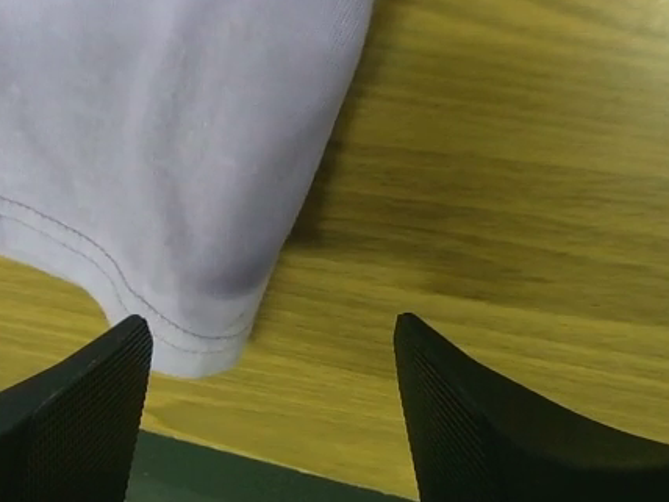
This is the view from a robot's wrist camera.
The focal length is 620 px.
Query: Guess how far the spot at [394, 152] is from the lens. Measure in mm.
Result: 137 millimeters.
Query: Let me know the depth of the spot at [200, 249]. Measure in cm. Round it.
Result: 16 centimeters.
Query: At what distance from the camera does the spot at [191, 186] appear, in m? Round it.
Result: 0.15 meters.
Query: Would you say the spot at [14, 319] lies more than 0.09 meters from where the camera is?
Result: Yes.
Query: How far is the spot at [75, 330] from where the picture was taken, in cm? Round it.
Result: 21 centimeters.
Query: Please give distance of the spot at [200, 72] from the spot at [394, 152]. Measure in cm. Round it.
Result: 5 centimeters.
